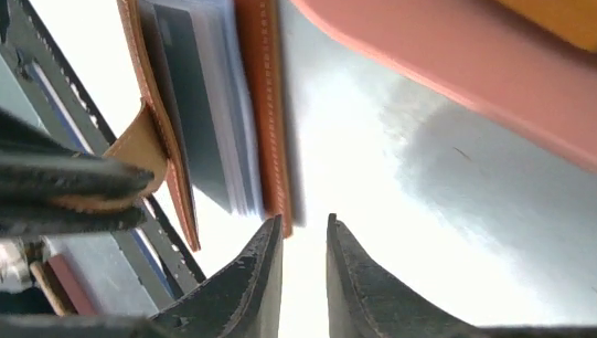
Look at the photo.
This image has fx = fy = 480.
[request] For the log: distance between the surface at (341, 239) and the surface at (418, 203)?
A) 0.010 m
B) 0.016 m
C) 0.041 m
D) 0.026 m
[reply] C) 0.041 m
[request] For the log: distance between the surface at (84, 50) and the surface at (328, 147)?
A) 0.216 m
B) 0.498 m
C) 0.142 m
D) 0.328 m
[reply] A) 0.216 m
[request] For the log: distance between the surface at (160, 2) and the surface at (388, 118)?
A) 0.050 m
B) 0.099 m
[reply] B) 0.099 m
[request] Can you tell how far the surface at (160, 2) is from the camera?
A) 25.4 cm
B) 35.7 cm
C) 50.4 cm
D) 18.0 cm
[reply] D) 18.0 cm
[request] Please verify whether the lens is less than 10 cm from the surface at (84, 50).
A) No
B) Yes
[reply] A) No
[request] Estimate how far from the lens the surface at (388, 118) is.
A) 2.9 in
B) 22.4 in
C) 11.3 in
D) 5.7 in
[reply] D) 5.7 in
